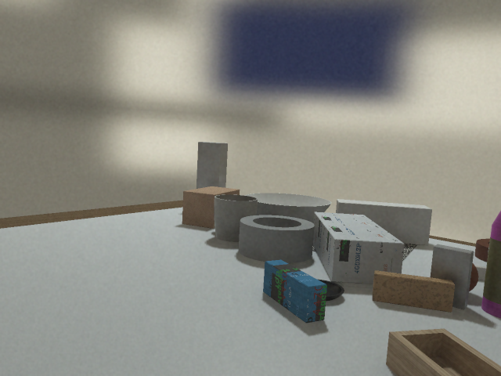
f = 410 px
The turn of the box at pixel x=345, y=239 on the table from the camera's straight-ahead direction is 1 deg.
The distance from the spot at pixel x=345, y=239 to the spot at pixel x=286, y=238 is 10 centimetres.
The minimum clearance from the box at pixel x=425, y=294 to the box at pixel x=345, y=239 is 4 centimetres.
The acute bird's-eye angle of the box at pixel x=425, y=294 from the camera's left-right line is 15 deg.
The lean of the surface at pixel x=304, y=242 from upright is 0 deg.
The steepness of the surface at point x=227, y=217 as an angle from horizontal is 86 deg.
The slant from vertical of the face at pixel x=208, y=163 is 0 deg.
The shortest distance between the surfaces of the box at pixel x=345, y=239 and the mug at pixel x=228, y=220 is 10 centimetres.
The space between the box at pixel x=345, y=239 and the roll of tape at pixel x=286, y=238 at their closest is 1 centimetre.
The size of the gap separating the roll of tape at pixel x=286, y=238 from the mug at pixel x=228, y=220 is 1 centimetre.
